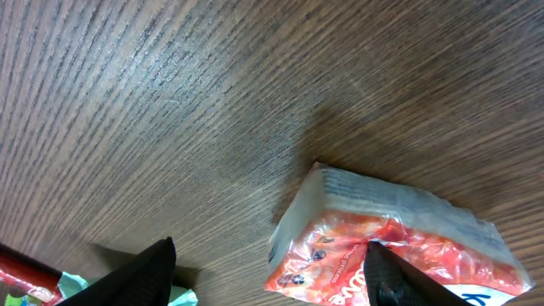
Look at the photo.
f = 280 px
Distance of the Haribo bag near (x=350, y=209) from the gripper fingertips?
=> It's 32 mm.
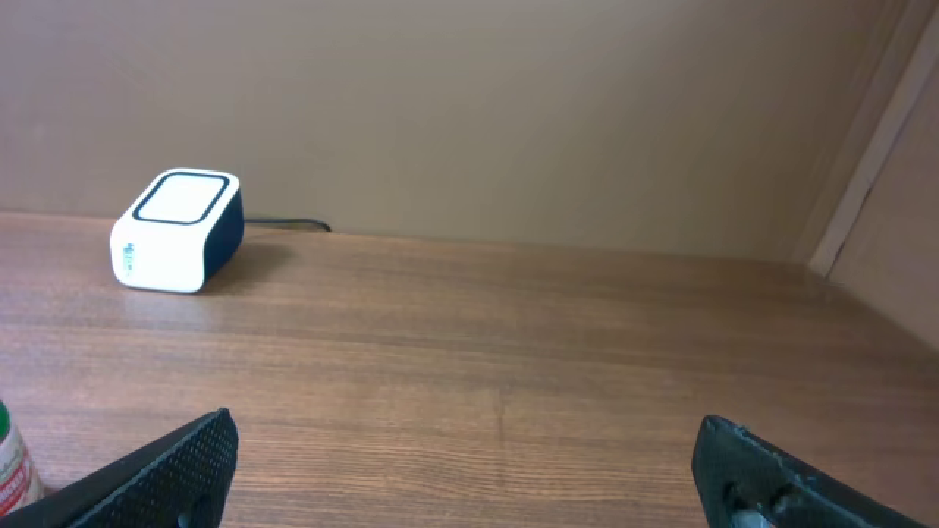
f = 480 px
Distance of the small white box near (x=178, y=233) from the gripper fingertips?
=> It's 444 mm.
